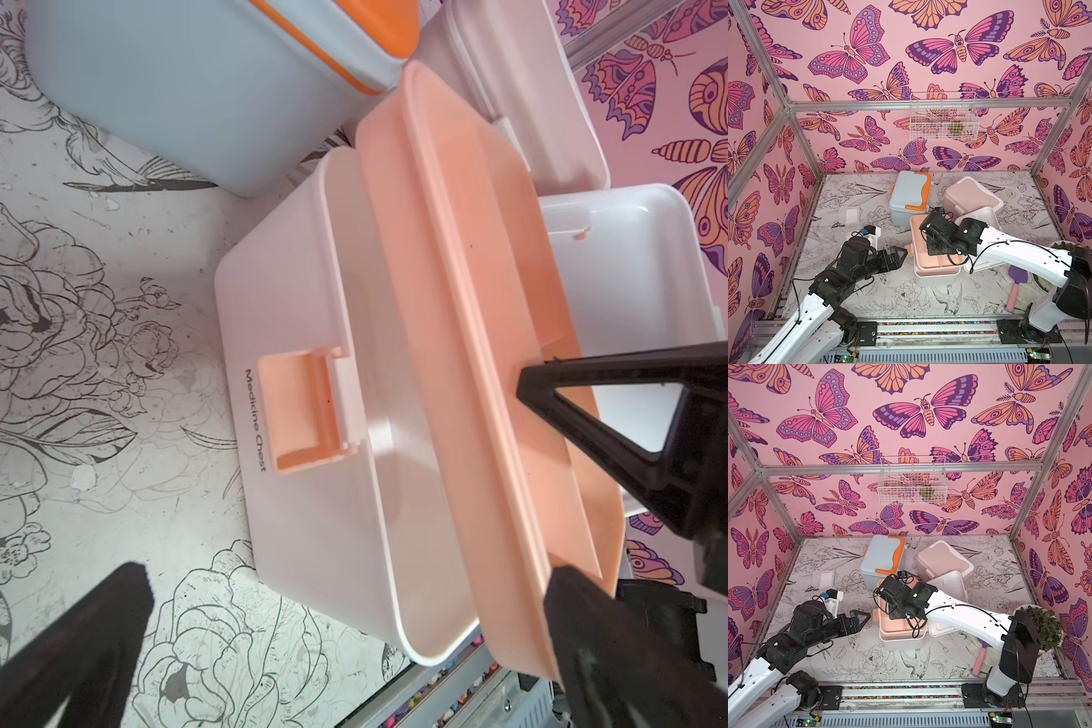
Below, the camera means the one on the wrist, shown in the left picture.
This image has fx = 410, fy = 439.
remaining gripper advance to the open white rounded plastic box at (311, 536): 7.7 centimetres.
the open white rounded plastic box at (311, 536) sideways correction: 1.9 centimetres left.
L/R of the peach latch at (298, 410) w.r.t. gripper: Left.
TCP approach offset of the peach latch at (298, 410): 7.8 centimetres.
